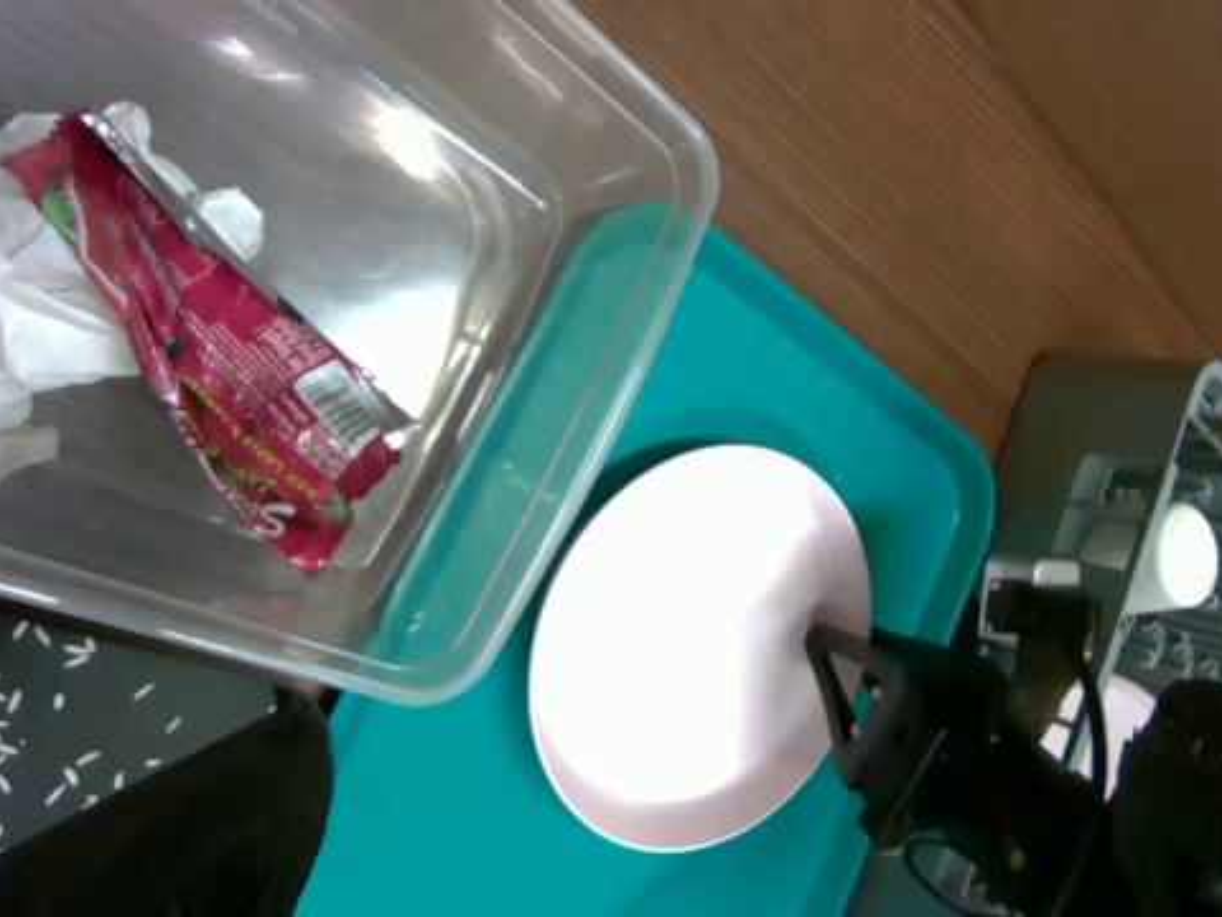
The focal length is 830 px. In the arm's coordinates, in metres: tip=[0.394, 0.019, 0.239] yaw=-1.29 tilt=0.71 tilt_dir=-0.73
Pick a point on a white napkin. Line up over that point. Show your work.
White napkin: at (16, 327)
Where the gripper would land: (336, 504)
Error right in the picture: about -0.077 m
Error up in the picture: about 0.053 m
Picture right, in the arm's axes = (cos(yaw), sin(yaw)) = (cos(-1.29), sin(-1.29)) = (0.277, -0.961)
Picture up, in the arm's axes = (-sin(yaw), cos(yaw)) = (0.961, 0.277)
Move = error right * picture right + error up * picture up = -0.077 * (0.277, -0.961) + 0.053 * (0.961, 0.277) = (0.030, 0.089) m
Target = tip + move = (0.394, 0.019) + (0.030, 0.089) = (0.424, 0.108) m
Length of the move = sqrt(0.030^2 + 0.089^2) = 0.094 m
Lined up before the move (within 0.02 m)? 0.094 >= 0.02, so no
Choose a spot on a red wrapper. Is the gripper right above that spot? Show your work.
Red wrapper: at (263, 393)
Where the gripper would land: (336, 504)
Error right in the picture: about -0.020 m
Error up in the picture: about 0.036 m
Picture right, in the arm's axes = (cos(yaw), sin(yaw)) = (cos(-1.29), sin(-1.29)) = (0.277, -0.961)
Picture up, in the arm's axes = (-sin(yaw), cos(yaw)) = (0.961, 0.277)
Move = error right * picture right + error up * picture up = -0.020 * (0.277, -0.961) + 0.036 * (0.961, 0.277) = (0.029, 0.029) m
Target = tip + move = (0.394, 0.019) + (0.029, 0.029) = (0.423, 0.048) m
Length of the move = sqrt(0.029^2 + 0.029^2) = 0.041 m
Lined up (within 0.02 m)? 0.041 >= 0.02, so no
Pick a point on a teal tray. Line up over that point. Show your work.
Teal tray: at (456, 836)
Where the gripper would land: (336, 504)
Error right in the picture: about 0.044 m
Error up in the picture: about -0.144 m
Picture right, in the arm's axes = (cos(yaw), sin(yaw)) = (cos(-1.29), sin(-1.29)) = (0.277, -0.961)
Picture up, in the arm's axes = (-sin(yaw), cos(yaw)) = (0.961, 0.277)
Move = error right * picture right + error up * picture up = 0.044 * (0.277, -0.961) + (-0.144) * (0.961, 0.277) = (-0.126, -0.082) m
Target = tip + move = (0.394, 0.019) + (-0.126, -0.082) = (0.268, -0.063) m
Length of the move = sqrt((-0.126)^2 + (-0.082)^2) = 0.150 m
Lined up before the move (within 0.02 m)? 0.150 >= 0.02, so no
